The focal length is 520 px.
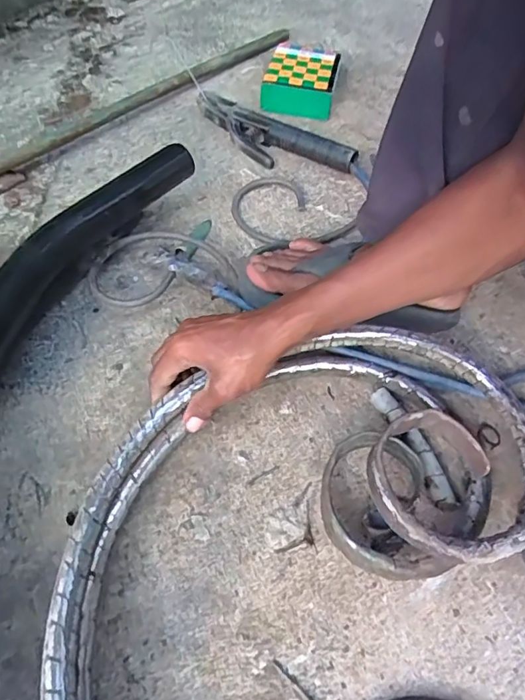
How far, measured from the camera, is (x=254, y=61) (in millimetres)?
944

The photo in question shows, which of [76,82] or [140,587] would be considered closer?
[140,587]

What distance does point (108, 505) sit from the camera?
0.400 m

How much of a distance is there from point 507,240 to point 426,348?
0.433 ft

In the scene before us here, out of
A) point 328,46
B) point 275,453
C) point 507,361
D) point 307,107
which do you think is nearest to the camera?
point 275,453

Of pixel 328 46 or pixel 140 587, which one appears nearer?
pixel 140 587

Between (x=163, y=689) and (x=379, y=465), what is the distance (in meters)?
0.220

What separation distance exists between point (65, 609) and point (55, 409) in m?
0.201

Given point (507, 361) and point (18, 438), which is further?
point (507, 361)

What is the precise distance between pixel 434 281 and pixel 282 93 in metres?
0.536

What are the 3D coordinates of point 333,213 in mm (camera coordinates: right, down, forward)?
(97, -186, 692)

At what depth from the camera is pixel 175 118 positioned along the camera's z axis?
816mm

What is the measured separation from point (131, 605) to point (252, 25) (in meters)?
1.100

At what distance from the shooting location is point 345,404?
514 millimetres

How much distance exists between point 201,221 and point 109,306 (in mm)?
180

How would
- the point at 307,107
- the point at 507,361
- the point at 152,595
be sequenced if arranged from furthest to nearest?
1. the point at 307,107
2. the point at 507,361
3. the point at 152,595

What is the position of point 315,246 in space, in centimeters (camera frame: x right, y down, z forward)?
(5.9, -11.7, 57.3)

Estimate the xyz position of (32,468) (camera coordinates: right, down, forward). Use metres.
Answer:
(-0.202, 0.104, 0.464)

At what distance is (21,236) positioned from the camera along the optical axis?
2.094ft

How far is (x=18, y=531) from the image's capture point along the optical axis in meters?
0.435

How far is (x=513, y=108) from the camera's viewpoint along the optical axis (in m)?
0.356

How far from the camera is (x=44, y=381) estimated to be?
0.517 metres

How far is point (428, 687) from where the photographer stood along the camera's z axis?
381 millimetres
